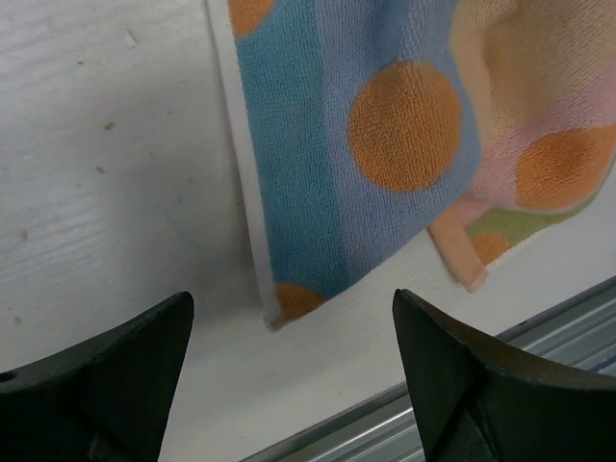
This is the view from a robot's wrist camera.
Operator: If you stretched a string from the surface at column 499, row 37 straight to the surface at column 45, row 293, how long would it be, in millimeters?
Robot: 198 millimeters
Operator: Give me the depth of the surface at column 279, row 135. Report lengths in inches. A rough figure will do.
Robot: 5 inches
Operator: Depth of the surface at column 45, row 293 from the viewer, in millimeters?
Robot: 141 millimeters
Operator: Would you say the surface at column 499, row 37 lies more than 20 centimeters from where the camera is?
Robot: no
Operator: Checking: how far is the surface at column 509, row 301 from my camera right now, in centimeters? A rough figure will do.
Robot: 23 centimeters
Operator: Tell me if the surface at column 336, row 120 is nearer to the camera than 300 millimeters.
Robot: yes
